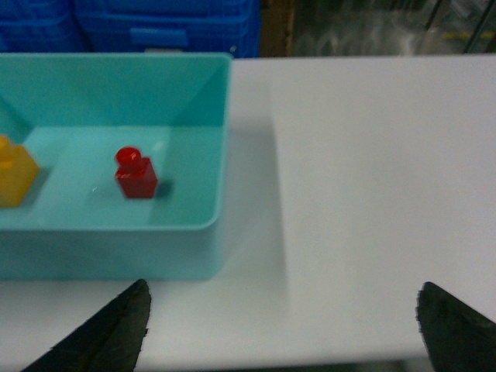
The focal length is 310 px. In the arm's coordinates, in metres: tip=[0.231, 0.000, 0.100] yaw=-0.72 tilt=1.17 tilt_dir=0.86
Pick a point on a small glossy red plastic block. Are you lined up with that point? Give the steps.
Small glossy red plastic block: pixel (135, 174)
Going straight down, the gripper lands at: (268, 358)
Offset right in the image ~ -0.133 m
Offset up in the image ~ 0.156 m
Image right, in the arm's axes = (cos(yaw), sin(yaw)) = (cos(-0.72), sin(-0.72)) = (0.752, -0.659)
Image up, in the arm's axes = (-sin(yaw), cos(yaw)) = (0.659, 0.752)
Move = offset right * image right + offset up * image up = -0.133 * (0.752, -0.659) + 0.156 * (0.659, 0.752) = (0.003, 0.205) m
Goal = tip + move = (0.231, 0.000) + (0.003, 0.205) = (0.234, 0.205) m
Distance to move = sqrt(0.003**2 + 0.205**2) = 0.205 m
Lined up (within 0.02 m)? 0.205 >= 0.02, so no
